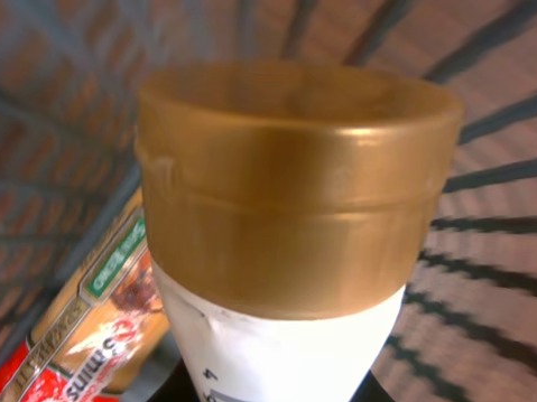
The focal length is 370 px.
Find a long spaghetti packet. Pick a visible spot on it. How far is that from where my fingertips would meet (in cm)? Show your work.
Where the fingertips would meet: pixel (259, 331), depth ≈ 9.5 cm
Long spaghetti packet: pixel (74, 364), depth ≈ 26.4 cm
Ahead = object depth - fingertip depth = 26.4 - 9.5 = 16.9 cm
Right of the fingertips ≈ -13.7 cm
Down from the fingertips ≈ 8.5 cm
Distance = sqrt(ahead^2 + right^2 + down^2) = sqrt(16.9^2 + (-13.7)^2 + 8.5^2) = 23.4 cm
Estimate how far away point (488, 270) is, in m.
0.217
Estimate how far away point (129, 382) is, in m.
0.289
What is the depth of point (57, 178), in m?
0.216
